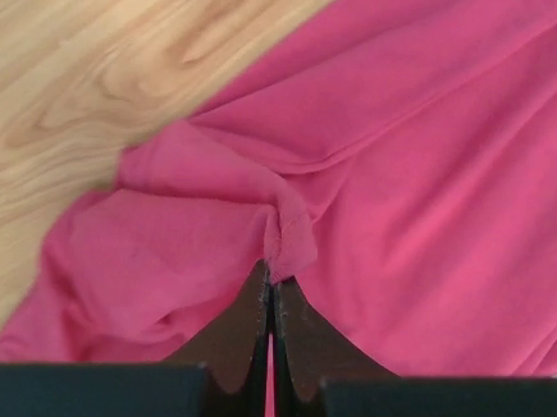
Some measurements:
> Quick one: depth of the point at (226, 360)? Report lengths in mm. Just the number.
80
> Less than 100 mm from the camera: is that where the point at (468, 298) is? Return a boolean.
false
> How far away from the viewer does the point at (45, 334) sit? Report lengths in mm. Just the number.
260
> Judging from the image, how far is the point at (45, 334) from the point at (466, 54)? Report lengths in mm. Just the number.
262
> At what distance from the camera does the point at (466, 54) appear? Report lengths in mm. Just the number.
253
